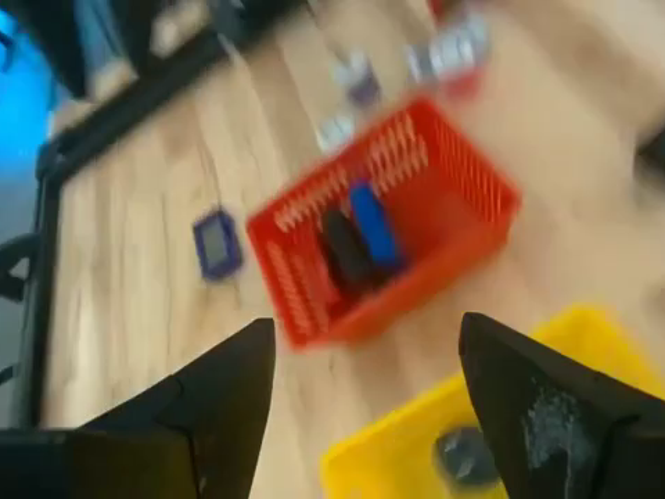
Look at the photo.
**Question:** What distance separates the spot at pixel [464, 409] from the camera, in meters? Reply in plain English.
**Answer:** The spot at pixel [464, 409] is at a depth of 0.243 meters.

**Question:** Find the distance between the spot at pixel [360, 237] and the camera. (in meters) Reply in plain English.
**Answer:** The depth of the spot at pixel [360, 237] is 0.302 meters.

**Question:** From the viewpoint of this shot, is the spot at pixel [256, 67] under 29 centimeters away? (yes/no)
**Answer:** No.

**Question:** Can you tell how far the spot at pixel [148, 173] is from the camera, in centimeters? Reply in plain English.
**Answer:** The camera is separated from the spot at pixel [148, 173] by 51.8 centimeters.

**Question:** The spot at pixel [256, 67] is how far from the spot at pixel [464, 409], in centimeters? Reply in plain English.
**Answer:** Straight-line distance, the spot at pixel [464, 409] to the spot at pixel [256, 67]: 42.2 centimeters.

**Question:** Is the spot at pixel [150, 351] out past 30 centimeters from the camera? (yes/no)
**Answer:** Yes.

